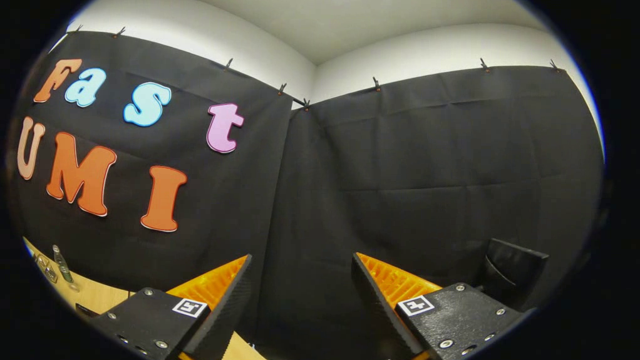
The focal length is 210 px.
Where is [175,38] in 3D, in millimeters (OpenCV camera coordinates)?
(-1128, -1276, 865)

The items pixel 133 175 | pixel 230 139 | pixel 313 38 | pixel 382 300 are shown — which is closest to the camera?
pixel 382 300

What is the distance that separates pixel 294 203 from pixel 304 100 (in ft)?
2.809

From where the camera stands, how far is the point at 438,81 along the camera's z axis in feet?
2.120

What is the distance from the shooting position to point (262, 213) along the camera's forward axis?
41.32 inches

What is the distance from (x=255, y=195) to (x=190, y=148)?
441mm

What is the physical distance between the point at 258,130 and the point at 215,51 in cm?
106.8

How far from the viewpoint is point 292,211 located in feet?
3.379

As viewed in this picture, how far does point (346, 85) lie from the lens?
160.0cm

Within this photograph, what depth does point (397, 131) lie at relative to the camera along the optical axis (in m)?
0.751

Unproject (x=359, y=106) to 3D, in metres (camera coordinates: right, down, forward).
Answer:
(0.206, -0.411, 0.923)

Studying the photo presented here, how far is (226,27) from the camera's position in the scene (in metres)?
1.181

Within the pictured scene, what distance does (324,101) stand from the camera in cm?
112.4

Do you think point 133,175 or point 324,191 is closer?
point 133,175

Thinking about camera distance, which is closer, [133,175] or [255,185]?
[133,175]

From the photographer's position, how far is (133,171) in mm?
553

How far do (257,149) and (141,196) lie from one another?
67.5cm

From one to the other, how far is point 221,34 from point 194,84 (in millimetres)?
1095

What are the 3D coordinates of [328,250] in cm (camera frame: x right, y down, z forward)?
(4.2, 34.7, 82.1)

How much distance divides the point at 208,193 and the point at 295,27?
198.0cm

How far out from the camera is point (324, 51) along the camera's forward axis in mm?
1795

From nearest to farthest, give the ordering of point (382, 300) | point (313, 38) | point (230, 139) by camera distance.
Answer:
1. point (382, 300)
2. point (230, 139)
3. point (313, 38)

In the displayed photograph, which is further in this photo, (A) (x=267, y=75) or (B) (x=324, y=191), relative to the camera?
(A) (x=267, y=75)
